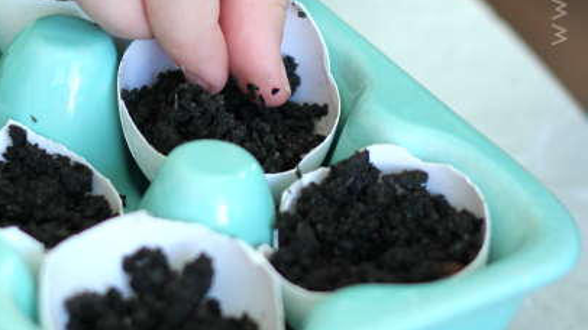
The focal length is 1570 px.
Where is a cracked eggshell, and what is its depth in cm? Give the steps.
Position in the image: (181, 248)
Edge pixels: (42, 262), (277, 280)
Apparent size = sqrt((277 - 42)**2 + (280 - 262)**2) = 236 px
Real size ~ 4.2 cm
Distance from the camera = focal length * real size / apparent size = 1570 * 4.2 / 236 = 27.9 cm
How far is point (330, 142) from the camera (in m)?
0.328
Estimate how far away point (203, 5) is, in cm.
31.3
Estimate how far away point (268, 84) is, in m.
0.332
